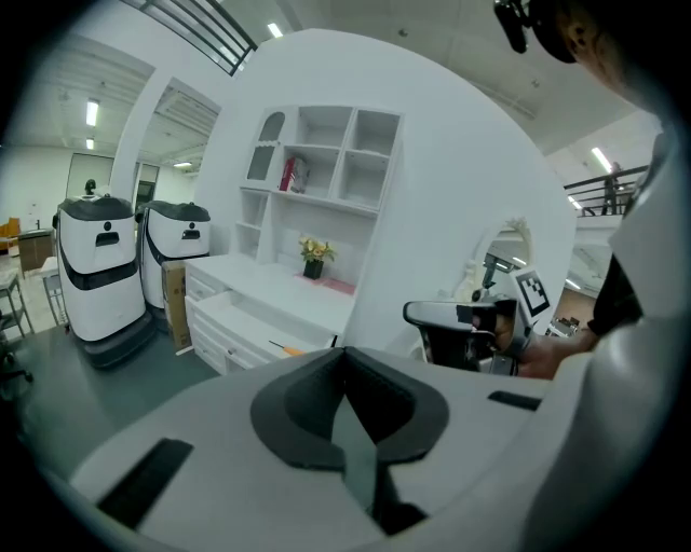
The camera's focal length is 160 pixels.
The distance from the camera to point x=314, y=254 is 92.9cm.
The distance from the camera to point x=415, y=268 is 109.7cm.
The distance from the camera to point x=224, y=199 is 131.9cm.
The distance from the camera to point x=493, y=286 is 95.5cm.
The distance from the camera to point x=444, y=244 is 102.6cm.
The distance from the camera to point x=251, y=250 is 129.9cm.
